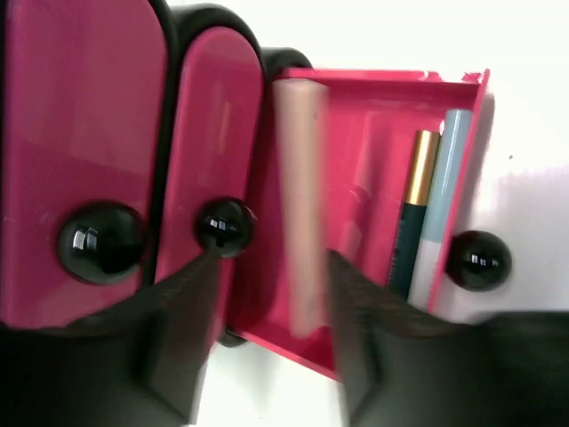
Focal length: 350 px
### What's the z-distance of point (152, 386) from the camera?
Maybe 90 mm.

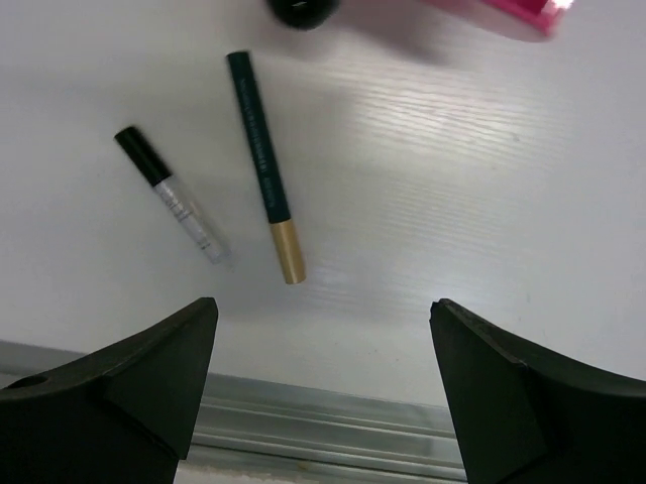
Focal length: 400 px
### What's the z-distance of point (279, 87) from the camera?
Maybe 216 mm.

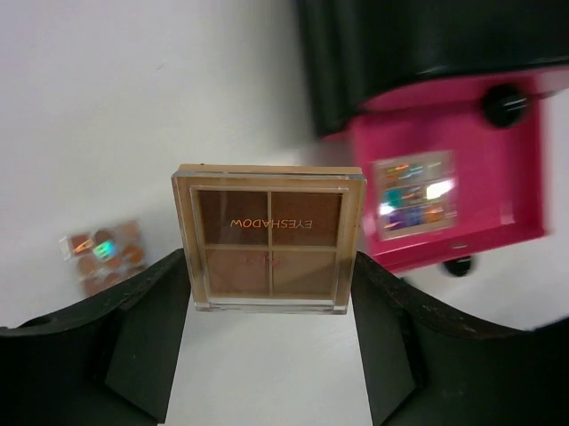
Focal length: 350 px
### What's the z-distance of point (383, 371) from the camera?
Maybe 94 mm.

